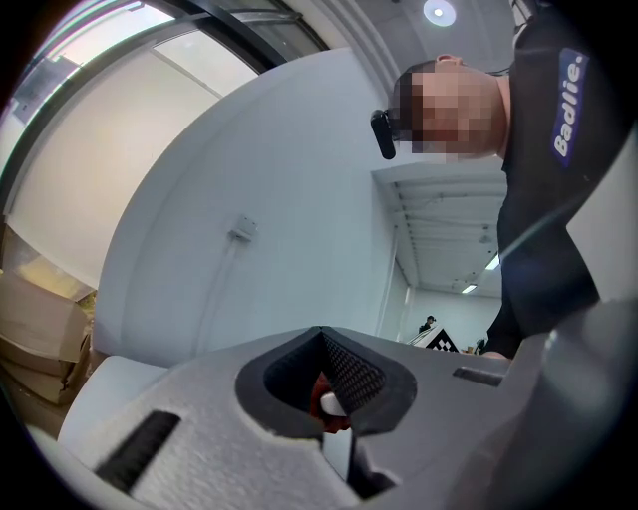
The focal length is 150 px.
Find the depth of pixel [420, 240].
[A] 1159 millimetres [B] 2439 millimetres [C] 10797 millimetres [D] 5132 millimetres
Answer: B
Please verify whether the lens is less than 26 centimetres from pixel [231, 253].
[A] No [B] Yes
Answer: A
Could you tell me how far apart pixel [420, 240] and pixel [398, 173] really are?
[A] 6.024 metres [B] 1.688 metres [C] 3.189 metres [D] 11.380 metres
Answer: B
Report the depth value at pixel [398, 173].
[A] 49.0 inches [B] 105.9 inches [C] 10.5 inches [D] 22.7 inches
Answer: A
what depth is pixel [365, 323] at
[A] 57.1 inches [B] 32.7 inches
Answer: A
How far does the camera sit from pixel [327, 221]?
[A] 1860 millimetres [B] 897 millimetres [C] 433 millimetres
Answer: B
